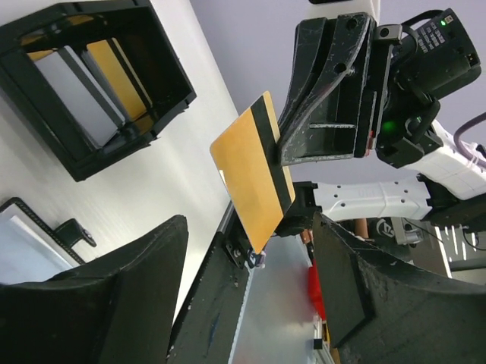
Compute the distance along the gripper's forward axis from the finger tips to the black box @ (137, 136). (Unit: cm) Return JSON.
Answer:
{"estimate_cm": 12}
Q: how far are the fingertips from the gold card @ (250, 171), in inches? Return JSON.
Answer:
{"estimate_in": 1}
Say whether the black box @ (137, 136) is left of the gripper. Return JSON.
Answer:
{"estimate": true}
